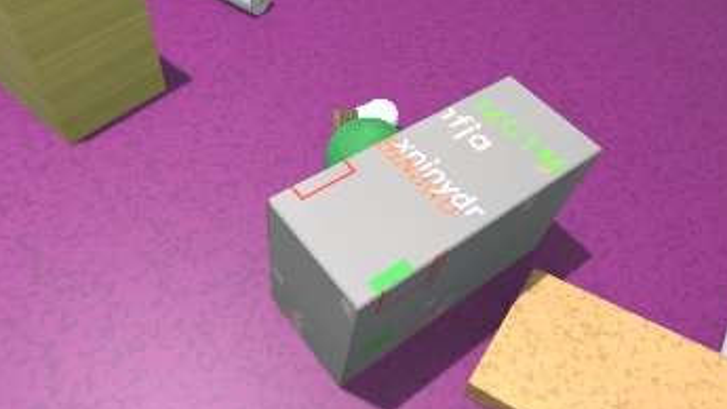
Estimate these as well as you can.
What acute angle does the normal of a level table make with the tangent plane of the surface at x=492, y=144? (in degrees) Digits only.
90
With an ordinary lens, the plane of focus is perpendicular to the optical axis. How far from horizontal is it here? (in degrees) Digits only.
39
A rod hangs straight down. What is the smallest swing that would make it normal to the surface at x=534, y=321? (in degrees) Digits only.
9
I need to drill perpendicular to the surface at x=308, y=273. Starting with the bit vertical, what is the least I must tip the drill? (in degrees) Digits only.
90
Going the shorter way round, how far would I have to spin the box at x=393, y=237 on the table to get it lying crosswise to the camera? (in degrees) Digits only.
38
